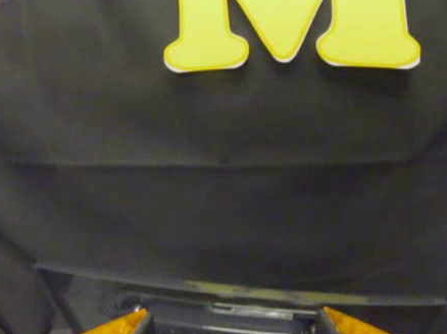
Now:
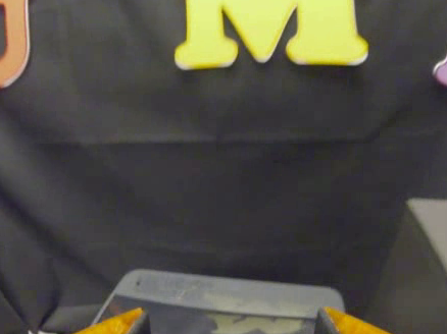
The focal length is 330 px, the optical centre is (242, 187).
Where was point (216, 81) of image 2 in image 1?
[220, 90]
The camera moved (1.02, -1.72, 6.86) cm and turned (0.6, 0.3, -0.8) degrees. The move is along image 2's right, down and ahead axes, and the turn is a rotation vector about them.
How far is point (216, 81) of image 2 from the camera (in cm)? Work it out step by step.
Same point in image 1: (220, 90)
Lens distortion: too large to triangulate
Depth by eye ≈ 36.5 cm
